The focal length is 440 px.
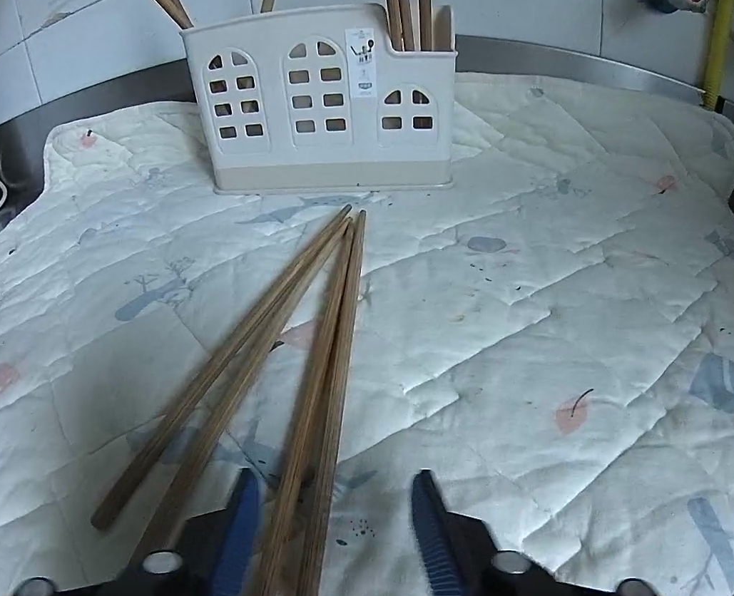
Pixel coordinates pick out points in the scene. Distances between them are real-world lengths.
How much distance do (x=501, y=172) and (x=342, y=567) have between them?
0.324 metres

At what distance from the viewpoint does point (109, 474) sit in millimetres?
140

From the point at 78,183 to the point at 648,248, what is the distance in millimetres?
564

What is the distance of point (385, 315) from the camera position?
0.207 meters

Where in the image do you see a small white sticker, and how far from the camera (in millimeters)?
[364,64], 268 millimeters

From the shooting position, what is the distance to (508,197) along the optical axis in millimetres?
312

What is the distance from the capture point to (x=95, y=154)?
0.426 m

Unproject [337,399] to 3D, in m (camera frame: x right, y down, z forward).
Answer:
(-0.011, 0.039, 0.166)

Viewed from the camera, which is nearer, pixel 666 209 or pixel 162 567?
pixel 162 567

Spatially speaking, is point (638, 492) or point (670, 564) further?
point (638, 492)

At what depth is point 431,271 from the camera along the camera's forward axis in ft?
0.767

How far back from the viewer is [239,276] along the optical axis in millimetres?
240

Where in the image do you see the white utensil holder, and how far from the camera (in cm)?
(318, 100), 28.5 cm

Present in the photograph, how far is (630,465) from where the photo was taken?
0.136 meters

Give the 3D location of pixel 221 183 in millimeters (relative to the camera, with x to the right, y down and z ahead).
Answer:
(-115, -96, 337)

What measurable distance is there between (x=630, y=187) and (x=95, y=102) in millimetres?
570

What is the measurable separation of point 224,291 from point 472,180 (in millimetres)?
212

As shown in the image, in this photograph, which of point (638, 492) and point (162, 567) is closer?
point (162, 567)

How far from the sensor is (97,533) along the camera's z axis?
12.0cm
